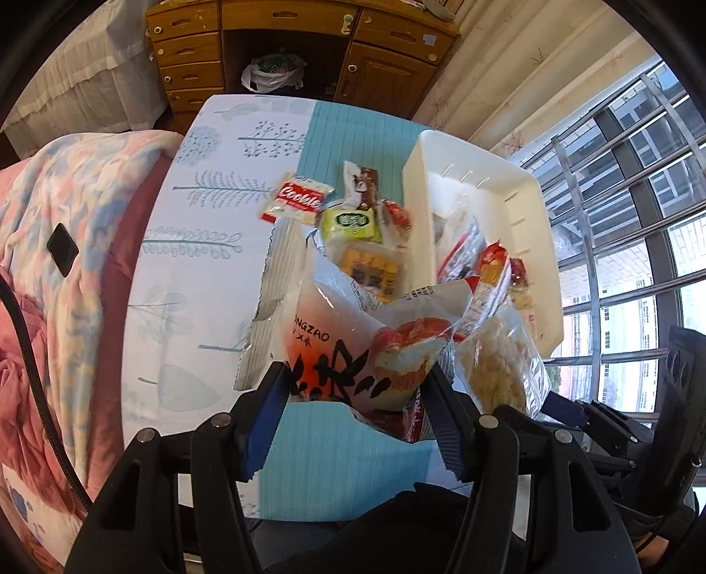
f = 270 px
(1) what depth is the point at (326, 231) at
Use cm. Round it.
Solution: 35 centimetres
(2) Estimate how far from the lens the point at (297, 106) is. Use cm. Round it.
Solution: 39 centimetres
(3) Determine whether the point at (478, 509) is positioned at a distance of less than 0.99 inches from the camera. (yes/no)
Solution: No
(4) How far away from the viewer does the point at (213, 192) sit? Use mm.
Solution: 330 millimetres
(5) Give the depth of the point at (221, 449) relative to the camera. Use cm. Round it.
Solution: 6 centimetres
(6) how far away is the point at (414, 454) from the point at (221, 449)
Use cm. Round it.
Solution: 34 centimetres
